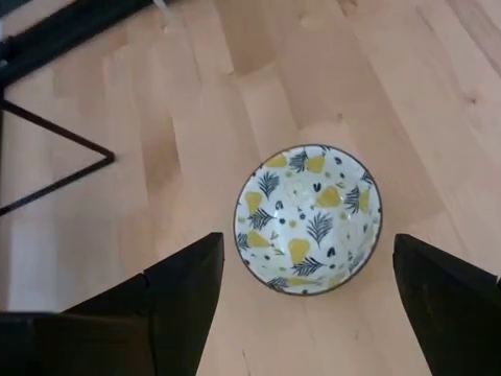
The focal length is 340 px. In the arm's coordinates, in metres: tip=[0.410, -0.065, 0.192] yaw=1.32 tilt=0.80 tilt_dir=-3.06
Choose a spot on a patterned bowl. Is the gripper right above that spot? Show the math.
Patterned bowl: at (309, 205)
Spot straight below the gripper: (368, 301)
Gap right in the picture ~ -0.044 m
Gap up in the picture ~ 0.086 m
Picture right, in the arm's axes = (cos(yaw), sin(yaw)) = (cos(1.32), sin(1.32)) = (0.248, 0.969)
Picture up, in the arm's axes = (-sin(yaw), cos(yaw)) = (-0.969, 0.248)
Move = gap right * picture right + gap up * picture up = -0.044 * (0.248, 0.969) + 0.086 * (-0.969, 0.248) = (-0.094, -0.021) m
Goal = tip + move = (0.410, -0.065) + (-0.094, -0.021) = (0.316, -0.086) m
Length of the move = sqrt((-0.094)**2 + (-0.021)**2) = 0.096 m
Lined up (within 0.02 m)? 0.096 >= 0.02, so no
